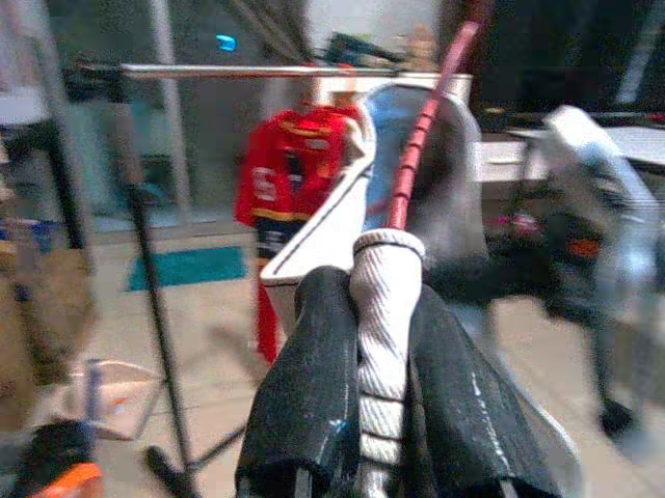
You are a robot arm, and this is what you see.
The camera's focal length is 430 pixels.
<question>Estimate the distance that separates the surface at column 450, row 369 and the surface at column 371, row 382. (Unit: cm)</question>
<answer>It's about 1.3 cm.</answer>
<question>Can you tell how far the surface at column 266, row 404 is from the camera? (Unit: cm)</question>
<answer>It's roughly 6.2 cm from the lens.</answer>
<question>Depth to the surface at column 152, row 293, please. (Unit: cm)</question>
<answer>74.0 cm, roughly.</answer>
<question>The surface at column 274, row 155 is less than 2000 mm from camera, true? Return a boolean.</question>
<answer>true</answer>
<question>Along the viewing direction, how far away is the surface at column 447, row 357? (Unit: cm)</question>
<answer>That's 6.8 cm.</answer>
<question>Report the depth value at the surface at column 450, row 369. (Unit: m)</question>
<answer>That's 0.066 m.</answer>
